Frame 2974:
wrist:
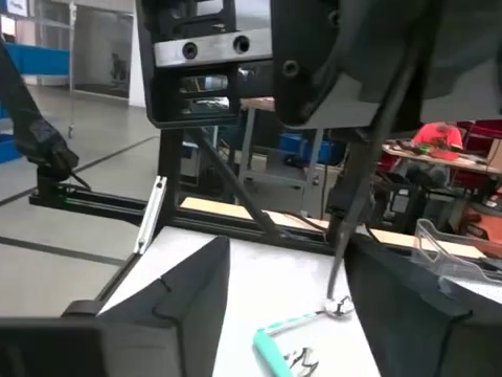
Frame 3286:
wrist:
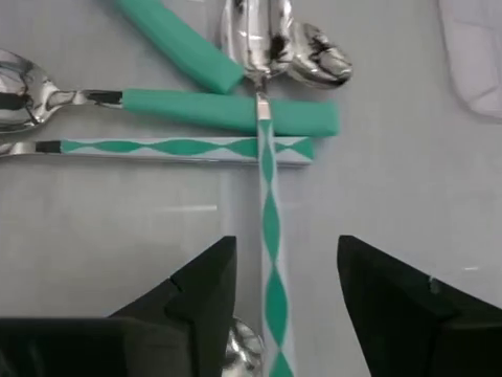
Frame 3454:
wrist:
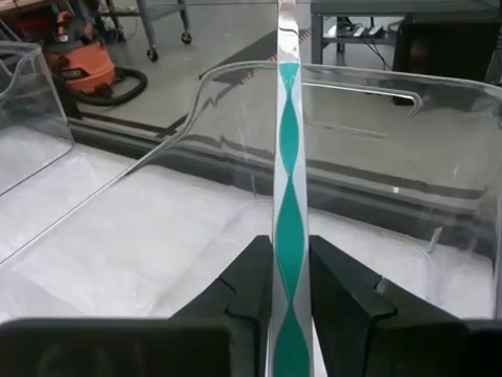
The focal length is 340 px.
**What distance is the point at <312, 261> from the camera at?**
9.1 cm

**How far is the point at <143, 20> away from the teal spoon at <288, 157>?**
360.7 cm

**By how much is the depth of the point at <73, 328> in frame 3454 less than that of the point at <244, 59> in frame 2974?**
8.8 cm

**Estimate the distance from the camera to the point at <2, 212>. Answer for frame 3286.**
14.1 cm

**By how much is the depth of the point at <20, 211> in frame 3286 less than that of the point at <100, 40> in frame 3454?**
261.2 cm

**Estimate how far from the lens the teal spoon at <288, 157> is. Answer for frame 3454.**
9.8 cm

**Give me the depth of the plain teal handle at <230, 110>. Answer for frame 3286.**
16.7 cm

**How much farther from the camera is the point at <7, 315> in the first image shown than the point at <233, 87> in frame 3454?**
126.3 cm

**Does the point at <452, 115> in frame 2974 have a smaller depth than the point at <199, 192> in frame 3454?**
Yes

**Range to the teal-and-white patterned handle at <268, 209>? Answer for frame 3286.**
16.4 cm

